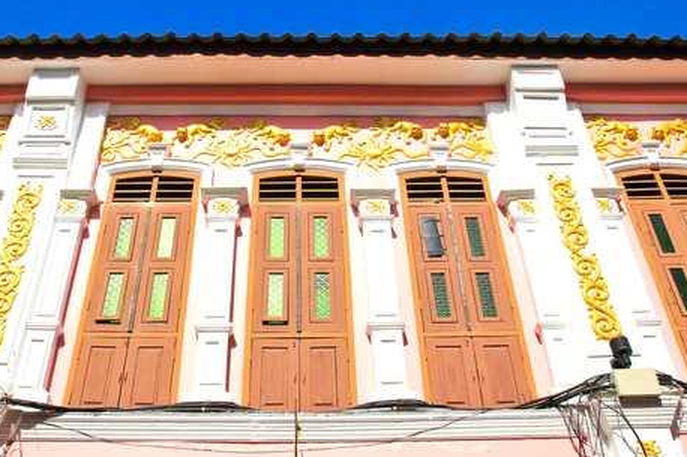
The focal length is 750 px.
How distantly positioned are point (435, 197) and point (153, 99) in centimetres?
322

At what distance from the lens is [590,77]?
827 cm

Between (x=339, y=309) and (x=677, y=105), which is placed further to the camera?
(x=677, y=105)

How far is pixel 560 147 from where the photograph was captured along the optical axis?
749cm

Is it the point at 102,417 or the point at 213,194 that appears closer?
the point at 102,417

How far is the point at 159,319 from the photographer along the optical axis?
6.42 meters

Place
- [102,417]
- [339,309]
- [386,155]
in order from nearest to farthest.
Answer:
[102,417] < [339,309] < [386,155]

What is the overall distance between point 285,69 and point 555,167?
116 inches

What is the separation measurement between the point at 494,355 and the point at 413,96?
316 centimetres

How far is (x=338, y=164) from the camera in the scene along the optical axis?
7.63m

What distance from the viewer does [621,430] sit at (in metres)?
5.47

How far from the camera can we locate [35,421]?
547 cm

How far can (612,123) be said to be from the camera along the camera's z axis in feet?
26.7

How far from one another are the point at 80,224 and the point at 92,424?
7.02 ft

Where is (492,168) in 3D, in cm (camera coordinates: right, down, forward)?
(150, -61, 767)

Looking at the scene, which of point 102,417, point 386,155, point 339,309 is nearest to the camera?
point 102,417

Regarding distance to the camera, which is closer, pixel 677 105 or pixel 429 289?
pixel 429 289

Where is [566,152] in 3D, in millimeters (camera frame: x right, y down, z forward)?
(2176, -751, 7479)

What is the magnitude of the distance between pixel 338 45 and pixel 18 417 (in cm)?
479

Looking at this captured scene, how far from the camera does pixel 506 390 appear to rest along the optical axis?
6.11m

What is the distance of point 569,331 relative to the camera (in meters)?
6.29

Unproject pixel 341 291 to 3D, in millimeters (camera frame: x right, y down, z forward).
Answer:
(-22, 557, 6675)

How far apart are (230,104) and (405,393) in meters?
3.83
